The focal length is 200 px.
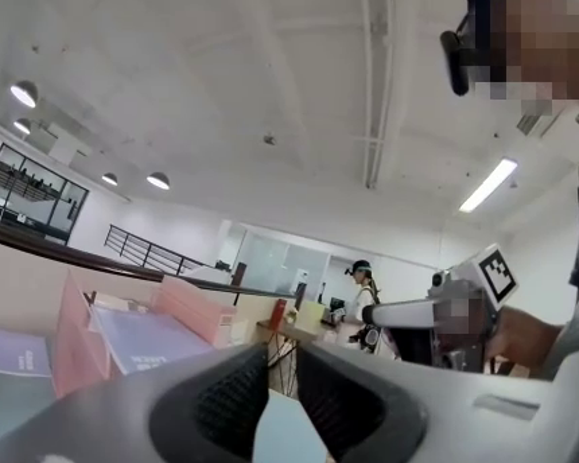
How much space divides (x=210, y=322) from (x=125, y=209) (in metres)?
7.277

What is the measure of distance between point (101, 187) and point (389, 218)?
7.819 metres

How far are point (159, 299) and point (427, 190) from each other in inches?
170.03

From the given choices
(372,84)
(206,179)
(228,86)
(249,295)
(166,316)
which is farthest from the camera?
(206,179)

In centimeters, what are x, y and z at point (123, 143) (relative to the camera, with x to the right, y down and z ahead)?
(-430.0, -237.0, 420.2)

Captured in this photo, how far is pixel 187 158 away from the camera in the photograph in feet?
15.630

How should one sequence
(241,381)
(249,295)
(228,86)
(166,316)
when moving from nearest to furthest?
(241,381) → (166,316) → (249,295) → (228,86)

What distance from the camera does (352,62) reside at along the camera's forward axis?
6.333 ft

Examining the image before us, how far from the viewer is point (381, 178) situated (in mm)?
3547

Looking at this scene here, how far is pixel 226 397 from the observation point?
6.6 cm

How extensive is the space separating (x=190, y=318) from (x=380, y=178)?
3897mm

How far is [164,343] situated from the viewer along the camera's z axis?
0.292m

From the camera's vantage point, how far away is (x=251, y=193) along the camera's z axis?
454.5 cm

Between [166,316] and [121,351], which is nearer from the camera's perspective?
[121,351]

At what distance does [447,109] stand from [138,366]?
3143 mm

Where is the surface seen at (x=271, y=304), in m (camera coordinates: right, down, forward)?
(-0.196, 0.794, 2.095)

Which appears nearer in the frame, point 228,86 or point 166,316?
point 166,316

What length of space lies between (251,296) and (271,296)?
1.629ft

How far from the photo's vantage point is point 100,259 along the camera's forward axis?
0.557m

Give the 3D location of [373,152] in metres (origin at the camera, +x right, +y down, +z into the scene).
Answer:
(1.385, -1.315, 3.130)

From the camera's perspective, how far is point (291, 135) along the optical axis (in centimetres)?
341.2

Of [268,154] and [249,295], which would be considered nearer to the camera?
[249,295]

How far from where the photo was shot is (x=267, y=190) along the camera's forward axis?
446.8 centimetres
